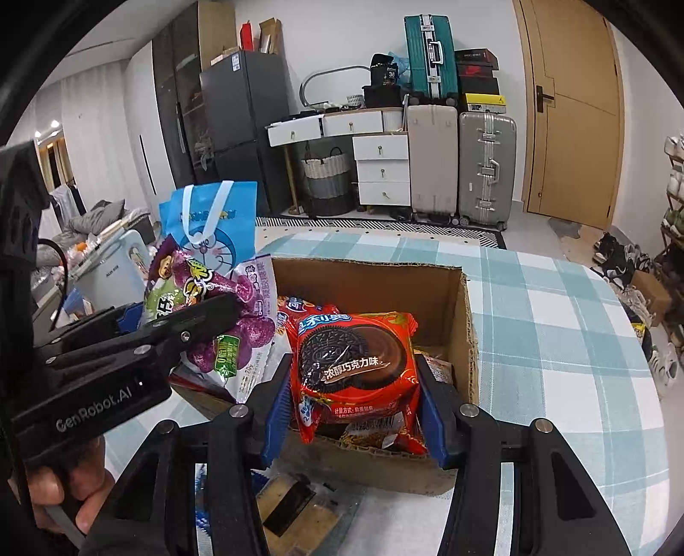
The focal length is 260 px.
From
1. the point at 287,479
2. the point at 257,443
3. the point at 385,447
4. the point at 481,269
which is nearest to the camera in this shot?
the point at 257,443

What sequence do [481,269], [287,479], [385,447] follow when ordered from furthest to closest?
[481,269], [287,479], [385,447]

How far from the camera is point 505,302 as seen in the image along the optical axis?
0.33 m

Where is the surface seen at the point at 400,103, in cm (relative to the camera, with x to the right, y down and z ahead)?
(30.8, -131.1, 141.4)

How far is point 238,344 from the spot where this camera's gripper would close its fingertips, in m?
0.07

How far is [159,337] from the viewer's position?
101 mm

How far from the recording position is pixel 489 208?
1.54 metres

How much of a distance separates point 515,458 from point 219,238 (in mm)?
599

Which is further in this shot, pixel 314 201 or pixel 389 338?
pixel 314 201

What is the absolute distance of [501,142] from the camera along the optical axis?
4.072 feet

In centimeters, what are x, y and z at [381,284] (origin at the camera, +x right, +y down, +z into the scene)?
(2.4, -1.1, 24.2)

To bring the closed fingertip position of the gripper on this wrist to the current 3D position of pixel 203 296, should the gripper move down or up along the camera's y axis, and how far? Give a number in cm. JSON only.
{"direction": "up", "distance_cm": 3.7}

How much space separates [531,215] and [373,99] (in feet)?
5.21

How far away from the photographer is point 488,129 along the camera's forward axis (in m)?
1.23

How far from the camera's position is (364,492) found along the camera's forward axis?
0.550 feet

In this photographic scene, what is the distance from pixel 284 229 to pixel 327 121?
34.20 inches

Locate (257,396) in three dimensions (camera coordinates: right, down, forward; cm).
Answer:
(-3.4, 3.5, 8.3)

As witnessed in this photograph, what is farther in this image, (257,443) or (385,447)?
(385,447)

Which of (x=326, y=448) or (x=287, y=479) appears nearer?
(x=326, y=448)

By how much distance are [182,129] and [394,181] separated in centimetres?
210.4

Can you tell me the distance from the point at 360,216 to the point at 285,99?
1.31 meters

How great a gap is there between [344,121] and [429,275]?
1.77 metres

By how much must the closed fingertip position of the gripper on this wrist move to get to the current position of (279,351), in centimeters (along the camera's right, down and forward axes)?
(-4.5, -0.4, 1.8)

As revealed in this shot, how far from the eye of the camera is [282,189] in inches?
81.34

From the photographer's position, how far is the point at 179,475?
4.9cm

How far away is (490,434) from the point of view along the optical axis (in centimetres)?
6.2

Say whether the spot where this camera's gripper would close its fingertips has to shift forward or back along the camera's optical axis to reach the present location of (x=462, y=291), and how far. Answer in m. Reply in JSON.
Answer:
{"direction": "forward", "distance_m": 0.062}
